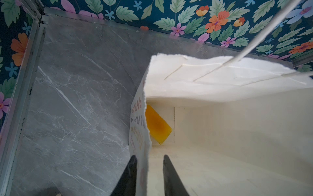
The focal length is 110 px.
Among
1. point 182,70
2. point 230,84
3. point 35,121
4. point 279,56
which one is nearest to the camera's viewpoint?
point 182,70

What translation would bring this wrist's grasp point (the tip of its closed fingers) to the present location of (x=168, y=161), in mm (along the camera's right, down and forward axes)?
(14, -7, -12)

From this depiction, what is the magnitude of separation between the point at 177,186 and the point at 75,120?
314 millimetres

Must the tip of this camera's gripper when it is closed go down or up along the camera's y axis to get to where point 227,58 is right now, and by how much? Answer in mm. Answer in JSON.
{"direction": "up", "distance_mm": 82}

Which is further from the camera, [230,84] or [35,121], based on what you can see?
[35,121]

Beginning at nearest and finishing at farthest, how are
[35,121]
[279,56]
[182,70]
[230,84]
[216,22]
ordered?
[182,70] → [230,84] → [35,121] → [216,22] → [279,56]

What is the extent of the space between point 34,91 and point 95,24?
0.254 metres

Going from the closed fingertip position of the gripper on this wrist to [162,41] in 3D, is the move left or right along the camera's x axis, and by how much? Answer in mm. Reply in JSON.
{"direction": "right", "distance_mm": 46}

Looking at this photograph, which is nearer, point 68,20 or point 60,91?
point 60,91

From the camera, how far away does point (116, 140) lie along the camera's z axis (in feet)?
1.002

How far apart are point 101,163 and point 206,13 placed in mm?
536

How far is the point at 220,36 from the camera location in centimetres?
45.6

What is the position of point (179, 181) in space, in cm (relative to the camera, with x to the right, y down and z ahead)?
(1.7, 4.6, 6.6)

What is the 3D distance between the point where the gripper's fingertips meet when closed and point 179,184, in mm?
36

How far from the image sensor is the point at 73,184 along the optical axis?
10.40 inches

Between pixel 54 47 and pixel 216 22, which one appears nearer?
pixel 54 47

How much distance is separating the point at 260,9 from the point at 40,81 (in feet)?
2.275

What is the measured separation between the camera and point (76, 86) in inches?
12.14

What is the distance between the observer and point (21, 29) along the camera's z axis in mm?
324

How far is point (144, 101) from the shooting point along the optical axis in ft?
0.282

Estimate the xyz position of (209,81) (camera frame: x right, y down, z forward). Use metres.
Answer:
(0.068, -0.019, 0.125)

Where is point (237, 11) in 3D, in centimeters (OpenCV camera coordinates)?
(28.8, -27.1, 36.1)

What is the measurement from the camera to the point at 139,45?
384mm

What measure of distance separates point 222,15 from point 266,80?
0.376 m

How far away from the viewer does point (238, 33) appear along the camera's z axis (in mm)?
444

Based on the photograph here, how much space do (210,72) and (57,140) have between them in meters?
0.356

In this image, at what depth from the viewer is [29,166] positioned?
25.1 centimetres
